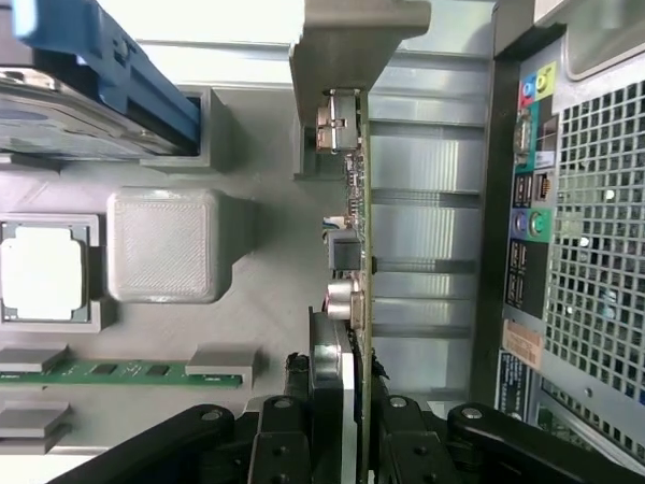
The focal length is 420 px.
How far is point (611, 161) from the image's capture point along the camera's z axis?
0.161 m

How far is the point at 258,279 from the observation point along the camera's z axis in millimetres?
244

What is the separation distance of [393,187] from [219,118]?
4.14 inches

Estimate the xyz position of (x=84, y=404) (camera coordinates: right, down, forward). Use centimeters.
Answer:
(-14.0, 9.6, 24.3)

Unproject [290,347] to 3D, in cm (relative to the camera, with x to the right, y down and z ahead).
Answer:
(-1.9, 6.2, 24.9)

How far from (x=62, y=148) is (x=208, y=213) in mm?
129

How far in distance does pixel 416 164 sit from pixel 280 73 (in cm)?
9.5

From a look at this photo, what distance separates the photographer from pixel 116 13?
236mm

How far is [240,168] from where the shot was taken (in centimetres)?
23.8

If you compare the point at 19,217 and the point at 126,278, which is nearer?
the point at 126,278

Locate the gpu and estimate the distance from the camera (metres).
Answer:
(356, 248), 0.129 metres

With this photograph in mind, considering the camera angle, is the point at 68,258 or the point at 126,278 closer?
the point at 126,278

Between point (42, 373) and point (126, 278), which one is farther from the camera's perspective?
point (42, 373)

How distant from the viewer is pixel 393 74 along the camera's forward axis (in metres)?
0.244

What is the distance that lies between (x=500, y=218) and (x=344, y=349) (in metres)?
0.154

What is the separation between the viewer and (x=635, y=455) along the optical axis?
0.479ft

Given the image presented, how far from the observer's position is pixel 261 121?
0.237 m

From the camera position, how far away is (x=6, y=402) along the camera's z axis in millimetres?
241
